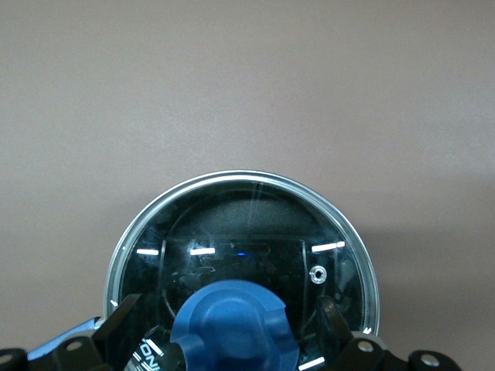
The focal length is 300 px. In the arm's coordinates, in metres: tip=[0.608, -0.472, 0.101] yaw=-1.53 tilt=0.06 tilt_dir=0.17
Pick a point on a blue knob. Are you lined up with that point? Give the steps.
Blue knob: at (233, 323)
Where the gripper would land: (231, 302)
Offset right in the image ≈ 0.003 m
Offset up in the image ≈ 0.001 m
Image right, in the arm's axes = (cos(yaw), sin(yaw)) = (cos(-1.53), sin(-1.53)) = (0.041, -0.999)
Image up, in the arm's axes = (-sin(yaw), cos(yaw)) = (0.999, 0.041)
Move = offset right · image right + offset up · image up = 0.003 · (0.041, -0.999) + 0.001 · (0.999, 0.041) = (0.001, -0.003) m
Goal = tip + move = (0.608, -0.472) + (0.001, -0.003) = (0.609, -0.475) m
Length of the move = √(0.001² + (-0.003)²) = 0.003 m
Lined up (within 0.02 m)? 0.003 < 0.02, so yes
